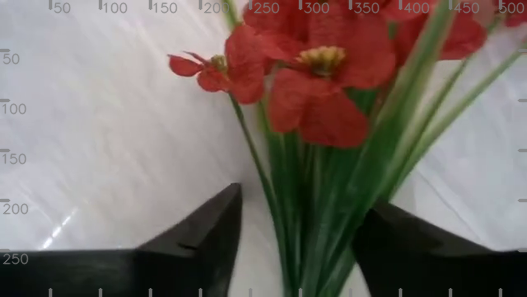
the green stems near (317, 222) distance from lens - 9.5 cm
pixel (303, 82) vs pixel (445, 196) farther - Pixel (445, 196)
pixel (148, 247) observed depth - 5.9 cm
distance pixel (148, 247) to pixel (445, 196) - 11.3 cm
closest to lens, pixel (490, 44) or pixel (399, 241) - Pixel (399, 241)
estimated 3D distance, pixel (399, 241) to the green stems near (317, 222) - 3.3 cm
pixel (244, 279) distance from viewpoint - 11.5 cm
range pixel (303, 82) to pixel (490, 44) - 8.3 cm
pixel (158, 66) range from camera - 10.7 cm
